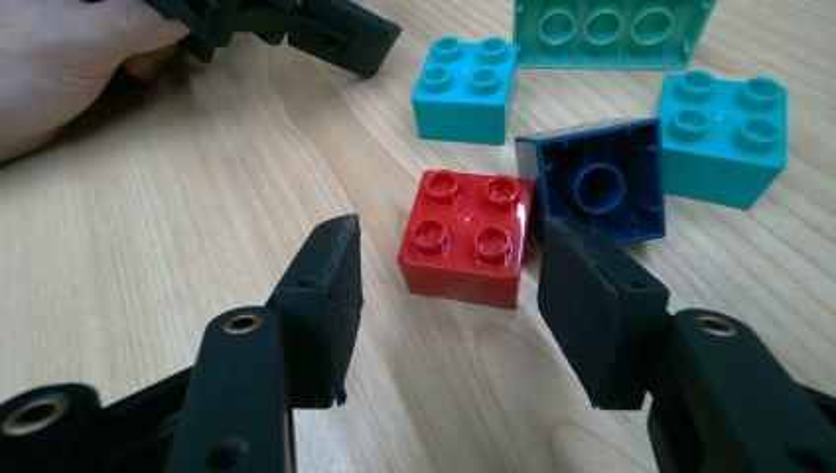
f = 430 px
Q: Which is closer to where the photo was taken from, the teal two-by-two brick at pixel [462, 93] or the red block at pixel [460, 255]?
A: the red block
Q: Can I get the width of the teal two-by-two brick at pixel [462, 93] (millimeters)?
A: 32 mm
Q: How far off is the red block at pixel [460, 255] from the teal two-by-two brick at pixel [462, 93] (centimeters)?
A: 6 cm
